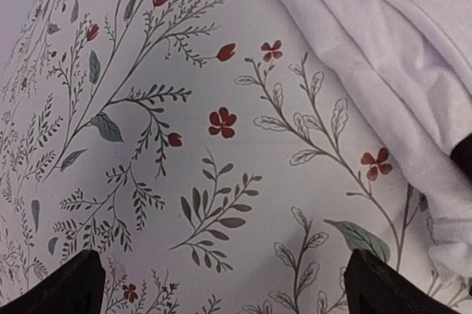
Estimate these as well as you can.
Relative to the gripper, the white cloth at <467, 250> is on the right.
